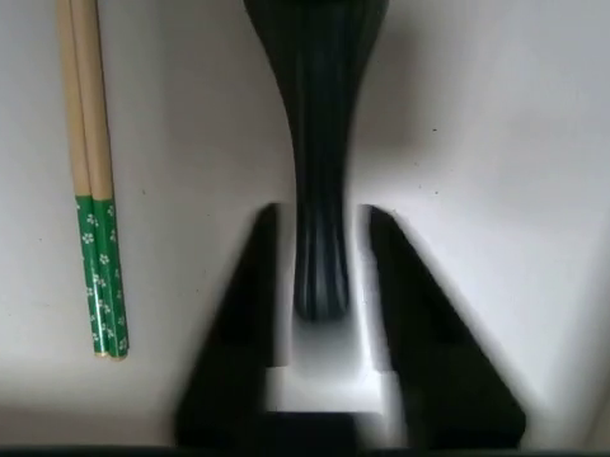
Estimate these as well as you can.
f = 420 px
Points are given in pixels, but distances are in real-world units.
distance between the spot at (465, 140) and the spot at (149, 419) = 19.8 cm
depth order the chopsticks at (90, 178) vs the spot at (600, 283) - farther = the spot at (600, 283)
spatial distance the chopsticks at (90, 178) to the spot at (239, 203) = 5.9 cm
depth of the spot at (149, 419) = 20.6 cm
the spot at (158, 93) camera distance = 15.3 cm
viewer distance to the spot at (200, 220) = 17.1 cm
the spot at (239, 203) observed depth = 16.9 cm
distance camera to the spot at (465, 140) = 16.6 cm
